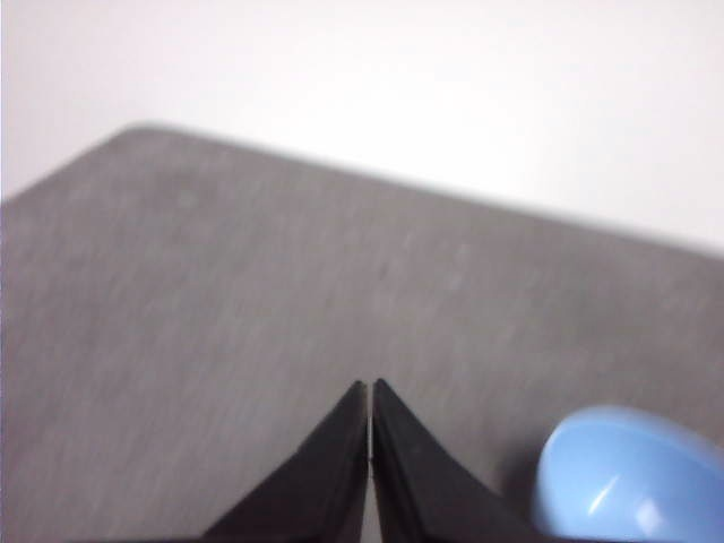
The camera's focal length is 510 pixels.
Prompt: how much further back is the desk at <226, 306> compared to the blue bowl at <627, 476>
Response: Around 8.9 cm, I think.

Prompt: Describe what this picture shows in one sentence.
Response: A blurry view of a grey surface against a pale background, with a shiny blue bowl-like object at the lower right and dark gripper fingers at the bottom.

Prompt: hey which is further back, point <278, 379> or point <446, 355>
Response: Point <446, 355> is further.

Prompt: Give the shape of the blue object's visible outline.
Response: Rounded and curved

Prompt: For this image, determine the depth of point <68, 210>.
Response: About 47.1 cm from the camera.

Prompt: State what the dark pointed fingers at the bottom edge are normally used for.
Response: They are normally used for gripping and picking up objects.

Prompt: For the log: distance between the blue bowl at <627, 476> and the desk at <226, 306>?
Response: They're about 29.9 cm apart.

